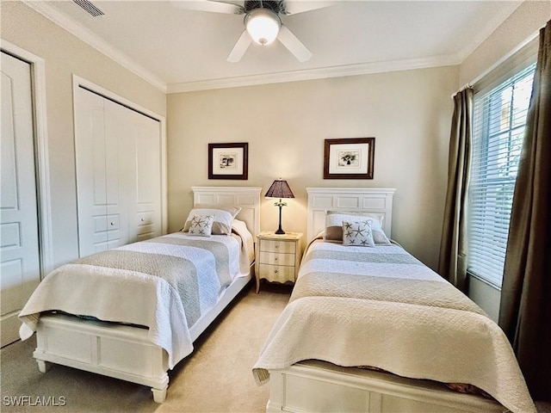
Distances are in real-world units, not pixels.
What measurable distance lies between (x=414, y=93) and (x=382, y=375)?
3.01 meters

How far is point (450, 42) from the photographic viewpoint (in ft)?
8.05

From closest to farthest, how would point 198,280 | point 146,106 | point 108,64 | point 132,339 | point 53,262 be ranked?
point 132,339
point 198,280
point 53,262
point 108,64
point 146,106

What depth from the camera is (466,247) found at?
2.39 metres

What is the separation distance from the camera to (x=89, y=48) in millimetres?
2471

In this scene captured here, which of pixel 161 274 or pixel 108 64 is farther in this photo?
pixel 108 64

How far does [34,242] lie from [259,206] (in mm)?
2276

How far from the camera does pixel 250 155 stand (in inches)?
132

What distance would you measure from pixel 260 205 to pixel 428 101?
2.44 meters

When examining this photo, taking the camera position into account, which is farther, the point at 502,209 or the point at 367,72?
the point at 367,72

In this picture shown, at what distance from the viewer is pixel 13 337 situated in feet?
6.33

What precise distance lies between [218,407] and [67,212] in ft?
7.35

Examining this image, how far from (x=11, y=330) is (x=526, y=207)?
154 inches

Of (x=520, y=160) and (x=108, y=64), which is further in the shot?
(x=108, y=64)

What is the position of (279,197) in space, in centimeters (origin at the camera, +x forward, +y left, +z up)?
(291, -5, 11)

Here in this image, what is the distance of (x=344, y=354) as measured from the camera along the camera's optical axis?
1.15m

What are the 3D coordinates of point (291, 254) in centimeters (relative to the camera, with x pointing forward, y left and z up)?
(281, -19, -57)

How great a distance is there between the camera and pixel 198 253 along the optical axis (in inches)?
78.4

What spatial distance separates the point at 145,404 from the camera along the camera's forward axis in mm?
1371

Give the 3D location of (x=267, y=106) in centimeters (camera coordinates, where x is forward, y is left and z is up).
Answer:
(326, 11, 139)

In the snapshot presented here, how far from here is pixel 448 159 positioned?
276cm

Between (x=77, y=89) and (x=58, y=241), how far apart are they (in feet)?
4.99

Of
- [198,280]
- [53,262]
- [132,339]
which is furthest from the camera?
[53,262]
